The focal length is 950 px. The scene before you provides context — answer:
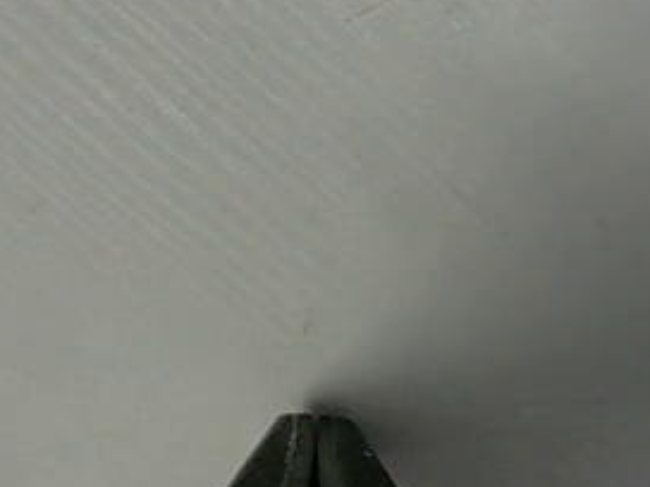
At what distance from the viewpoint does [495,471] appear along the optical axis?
13.5cm

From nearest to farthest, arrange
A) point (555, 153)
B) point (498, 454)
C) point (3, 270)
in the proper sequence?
point (555, 153) → point (498, 454) → point (3, 270)

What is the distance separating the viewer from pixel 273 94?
0.387 feet

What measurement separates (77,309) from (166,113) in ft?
0.155

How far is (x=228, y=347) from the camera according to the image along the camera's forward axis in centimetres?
14.7

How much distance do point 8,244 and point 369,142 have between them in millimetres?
73

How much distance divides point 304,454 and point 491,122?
4.9 cm

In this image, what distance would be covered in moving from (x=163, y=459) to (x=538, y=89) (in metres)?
0.103

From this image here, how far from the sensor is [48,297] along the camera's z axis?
16.1cm

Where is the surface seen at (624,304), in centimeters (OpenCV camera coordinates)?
(3.5, 0.7, 11.1)

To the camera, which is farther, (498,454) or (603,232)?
(498,454)

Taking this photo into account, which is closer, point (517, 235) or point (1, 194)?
point (517, 235)

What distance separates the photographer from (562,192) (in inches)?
4.23

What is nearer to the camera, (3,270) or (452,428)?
(452,428)

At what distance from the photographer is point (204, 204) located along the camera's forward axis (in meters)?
0.133

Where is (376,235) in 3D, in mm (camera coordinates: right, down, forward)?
(7, -1, 122)

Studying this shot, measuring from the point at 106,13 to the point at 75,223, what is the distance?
0.038m

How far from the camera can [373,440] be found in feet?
0.469

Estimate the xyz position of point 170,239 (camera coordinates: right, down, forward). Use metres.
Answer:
(-0.023, 0.000, 0.140)

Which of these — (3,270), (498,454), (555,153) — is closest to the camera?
(555,153)

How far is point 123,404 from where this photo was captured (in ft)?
0.552

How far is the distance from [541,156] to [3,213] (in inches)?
3.57

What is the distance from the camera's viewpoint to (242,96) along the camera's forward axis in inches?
4.74
